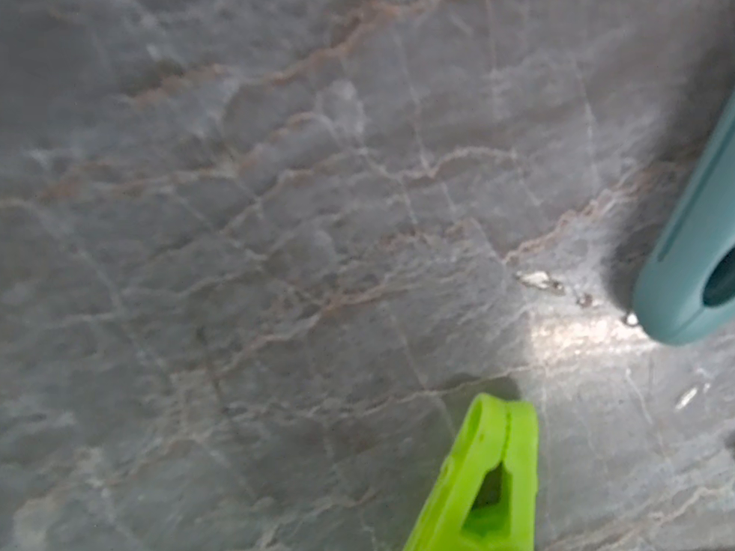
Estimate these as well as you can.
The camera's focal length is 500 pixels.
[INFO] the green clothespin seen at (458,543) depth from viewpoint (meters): 0.078
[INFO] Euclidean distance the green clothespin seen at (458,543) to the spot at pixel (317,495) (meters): 0.024
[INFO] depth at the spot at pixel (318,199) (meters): 0.074
